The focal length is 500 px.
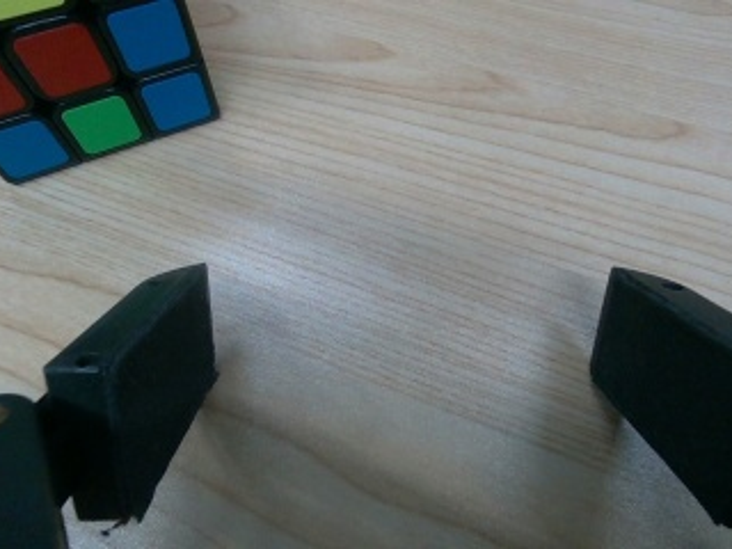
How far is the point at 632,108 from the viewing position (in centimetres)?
13.6

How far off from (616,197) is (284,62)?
0.10 meters

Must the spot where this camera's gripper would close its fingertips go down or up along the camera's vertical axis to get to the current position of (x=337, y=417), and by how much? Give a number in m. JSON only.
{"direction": "down", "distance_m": 0.021}

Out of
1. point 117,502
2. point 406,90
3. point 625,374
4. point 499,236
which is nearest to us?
point 117,502

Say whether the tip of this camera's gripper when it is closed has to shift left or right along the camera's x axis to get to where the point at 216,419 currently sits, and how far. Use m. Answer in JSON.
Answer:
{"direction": "left", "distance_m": 0.035}

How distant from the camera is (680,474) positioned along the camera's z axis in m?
0.07

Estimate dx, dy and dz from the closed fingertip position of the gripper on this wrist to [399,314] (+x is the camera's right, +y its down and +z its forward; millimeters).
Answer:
(1, 2, -6)

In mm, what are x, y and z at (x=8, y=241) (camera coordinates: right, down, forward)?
(-84, -8, 114)

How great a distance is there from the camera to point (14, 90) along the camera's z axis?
102 millimetres

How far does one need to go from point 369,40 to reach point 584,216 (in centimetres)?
8.1

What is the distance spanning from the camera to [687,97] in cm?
13.8

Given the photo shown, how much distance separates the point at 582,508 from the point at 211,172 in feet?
0.36

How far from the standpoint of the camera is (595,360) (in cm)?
10.0

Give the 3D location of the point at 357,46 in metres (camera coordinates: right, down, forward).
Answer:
(-0.002, -0.067, 0.146)

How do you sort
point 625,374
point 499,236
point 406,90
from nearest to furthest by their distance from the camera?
point 625,374
point 499,236
point 406,90

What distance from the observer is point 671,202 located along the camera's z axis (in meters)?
0.12

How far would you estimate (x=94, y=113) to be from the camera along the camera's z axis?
4.50 inches

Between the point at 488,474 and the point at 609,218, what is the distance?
67mm

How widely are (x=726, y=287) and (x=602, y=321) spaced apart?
1.76 inches

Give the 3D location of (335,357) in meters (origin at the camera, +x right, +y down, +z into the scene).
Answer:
(-0.006, 0.017, 0.102)

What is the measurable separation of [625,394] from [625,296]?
16mm

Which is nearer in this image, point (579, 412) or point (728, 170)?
point (579, 412)

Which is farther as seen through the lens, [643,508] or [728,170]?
[728,170]

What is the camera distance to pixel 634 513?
0.293ft

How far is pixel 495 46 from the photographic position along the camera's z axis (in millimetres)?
147

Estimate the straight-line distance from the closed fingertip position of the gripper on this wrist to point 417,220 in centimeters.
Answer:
2.1

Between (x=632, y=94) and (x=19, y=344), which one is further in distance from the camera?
(x=632, y=94)
